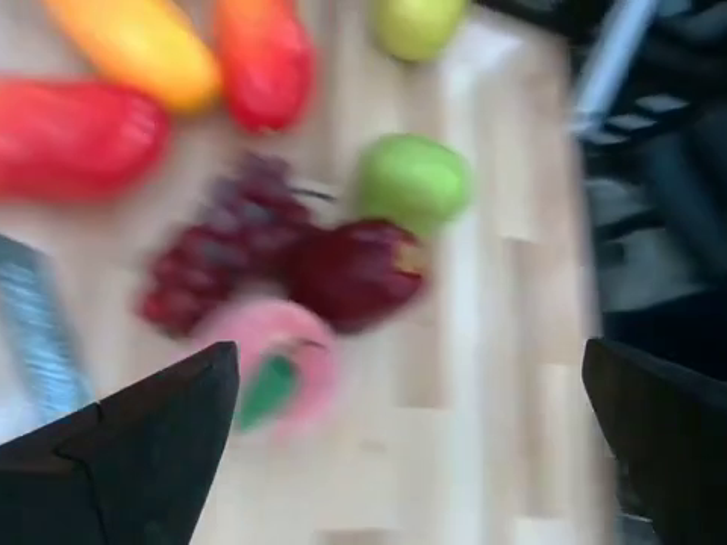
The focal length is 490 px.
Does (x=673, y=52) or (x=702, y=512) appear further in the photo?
(x=673, y=52)

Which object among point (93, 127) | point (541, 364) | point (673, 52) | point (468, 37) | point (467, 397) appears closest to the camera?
point (93, 127)

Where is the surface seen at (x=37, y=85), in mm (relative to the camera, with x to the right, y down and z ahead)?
(-158, -90, 236)

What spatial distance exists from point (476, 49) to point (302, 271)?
0.981 ft

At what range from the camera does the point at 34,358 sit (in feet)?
0.831

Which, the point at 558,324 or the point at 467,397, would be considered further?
the point at 558,324

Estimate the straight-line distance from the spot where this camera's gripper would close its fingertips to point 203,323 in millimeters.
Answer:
185

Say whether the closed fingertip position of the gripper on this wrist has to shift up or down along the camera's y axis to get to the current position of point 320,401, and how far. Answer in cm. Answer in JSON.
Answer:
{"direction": "down", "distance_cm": 4.4}

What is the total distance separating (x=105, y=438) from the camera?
0.064m

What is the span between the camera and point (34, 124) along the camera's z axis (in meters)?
0.230

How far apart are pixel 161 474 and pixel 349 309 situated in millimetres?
196

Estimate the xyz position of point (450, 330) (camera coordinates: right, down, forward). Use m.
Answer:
(0.064, 0.043, 0.360)

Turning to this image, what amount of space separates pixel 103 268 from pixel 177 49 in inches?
5.20

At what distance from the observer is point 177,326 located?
260 mm

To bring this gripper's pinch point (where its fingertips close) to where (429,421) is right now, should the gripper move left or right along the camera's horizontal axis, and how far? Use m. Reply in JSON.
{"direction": "right", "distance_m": 0.034}

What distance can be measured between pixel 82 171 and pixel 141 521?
0.223 metres

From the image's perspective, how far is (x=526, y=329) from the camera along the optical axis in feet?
1.276

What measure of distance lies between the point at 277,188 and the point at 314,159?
67 mm

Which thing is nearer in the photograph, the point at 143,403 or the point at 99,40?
the point at 143,403

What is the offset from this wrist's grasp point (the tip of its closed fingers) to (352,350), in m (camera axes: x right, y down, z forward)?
(-0.018, 0.032, 0.216)

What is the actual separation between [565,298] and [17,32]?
43.1cm

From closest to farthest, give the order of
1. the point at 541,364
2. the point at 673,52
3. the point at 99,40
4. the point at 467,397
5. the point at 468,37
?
the point at 99,40, the point at 467,397, the point at 541,364, the point at 468,37, the point at 673,52

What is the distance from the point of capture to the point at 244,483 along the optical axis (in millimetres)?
279

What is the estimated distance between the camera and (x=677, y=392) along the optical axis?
0.078 metres

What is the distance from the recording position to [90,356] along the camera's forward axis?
0.864ft

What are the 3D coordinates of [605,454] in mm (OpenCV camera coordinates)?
(195, 148, 391)

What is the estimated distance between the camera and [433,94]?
1.352ft
